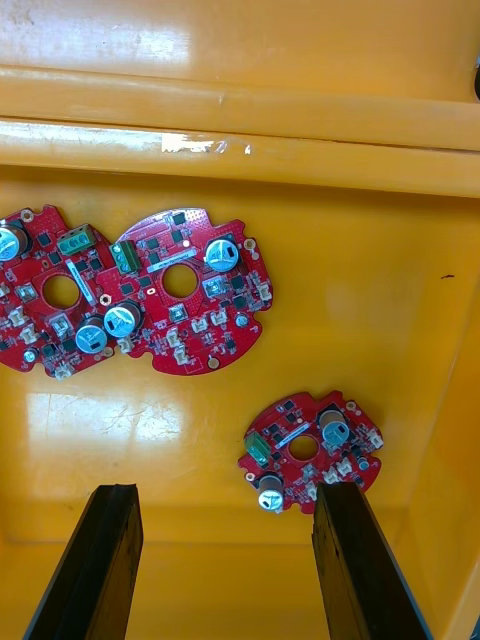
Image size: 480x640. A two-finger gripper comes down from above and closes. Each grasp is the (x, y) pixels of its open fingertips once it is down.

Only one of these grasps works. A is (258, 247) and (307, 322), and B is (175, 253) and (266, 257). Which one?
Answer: B

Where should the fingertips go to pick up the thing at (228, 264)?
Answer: [[187, 255], [256, 249]]

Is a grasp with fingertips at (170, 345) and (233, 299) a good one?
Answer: No

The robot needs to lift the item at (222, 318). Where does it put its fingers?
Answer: [[202, 290], [222, 344]]

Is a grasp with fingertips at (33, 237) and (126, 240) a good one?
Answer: No

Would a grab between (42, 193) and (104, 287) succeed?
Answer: Yes

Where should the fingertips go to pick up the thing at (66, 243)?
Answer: [[61, 210], [94, 267]]

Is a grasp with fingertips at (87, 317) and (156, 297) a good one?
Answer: No

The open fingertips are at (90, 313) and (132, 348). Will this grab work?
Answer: No

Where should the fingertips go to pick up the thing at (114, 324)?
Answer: [[121, 291], [129, 338]]

